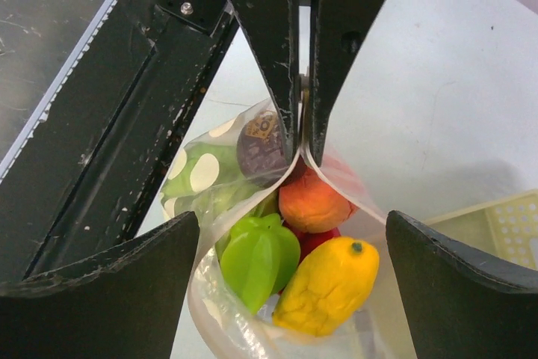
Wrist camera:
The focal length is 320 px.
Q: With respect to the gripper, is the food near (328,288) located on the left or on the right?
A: right
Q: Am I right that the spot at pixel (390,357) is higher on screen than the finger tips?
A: no
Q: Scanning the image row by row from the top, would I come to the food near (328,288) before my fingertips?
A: no
